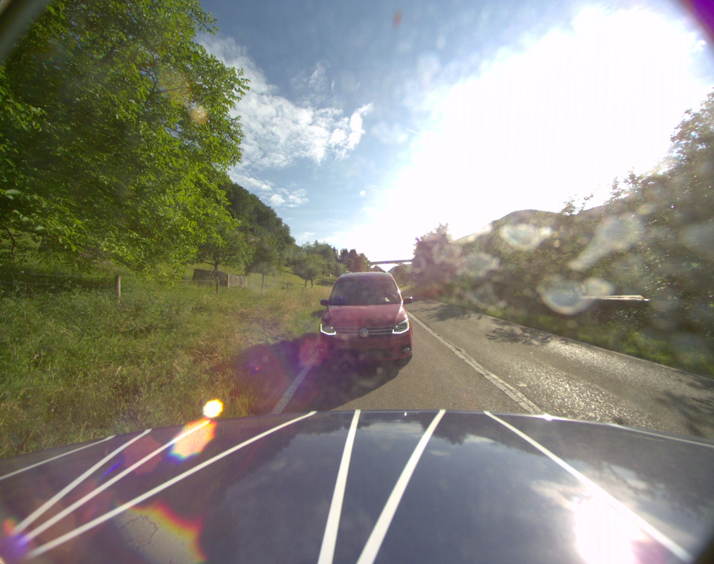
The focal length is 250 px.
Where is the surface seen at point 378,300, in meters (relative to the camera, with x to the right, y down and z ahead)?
(0.50, 0.37, 6.17)

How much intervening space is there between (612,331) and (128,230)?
1443 centimetres

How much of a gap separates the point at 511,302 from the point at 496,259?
2890mm

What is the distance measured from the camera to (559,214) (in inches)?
633

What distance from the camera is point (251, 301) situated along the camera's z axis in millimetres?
11078

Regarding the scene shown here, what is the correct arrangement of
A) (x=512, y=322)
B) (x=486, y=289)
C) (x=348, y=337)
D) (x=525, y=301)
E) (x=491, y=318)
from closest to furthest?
(x=348, y=337), (x=512, y=322), (x=491, y=318), (x=525, y=301), (x=486, y=289)

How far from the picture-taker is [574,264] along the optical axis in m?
9.42

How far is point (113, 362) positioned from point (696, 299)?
1207 cm

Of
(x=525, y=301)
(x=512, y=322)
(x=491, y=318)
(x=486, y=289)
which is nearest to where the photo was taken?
(x=512, y=322)

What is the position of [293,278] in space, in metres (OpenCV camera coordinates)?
(-12.54, -1.27, 48.51)

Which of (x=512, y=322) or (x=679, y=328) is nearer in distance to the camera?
(x=679, y=328)

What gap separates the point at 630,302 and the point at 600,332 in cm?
276

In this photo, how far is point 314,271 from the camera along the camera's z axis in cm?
3225

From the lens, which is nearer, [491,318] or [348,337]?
[348,337]

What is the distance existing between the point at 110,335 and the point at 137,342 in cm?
48

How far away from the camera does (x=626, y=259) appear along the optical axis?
25.0ft

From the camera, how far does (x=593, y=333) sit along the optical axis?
680cm

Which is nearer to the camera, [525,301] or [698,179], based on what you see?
[698,179]

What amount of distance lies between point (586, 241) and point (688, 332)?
519 inches

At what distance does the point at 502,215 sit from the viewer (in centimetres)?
2138

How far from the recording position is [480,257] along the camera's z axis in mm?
16084

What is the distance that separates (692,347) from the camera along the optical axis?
519cm

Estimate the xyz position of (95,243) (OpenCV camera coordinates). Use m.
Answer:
(-6.28, -0.98, 5.99)
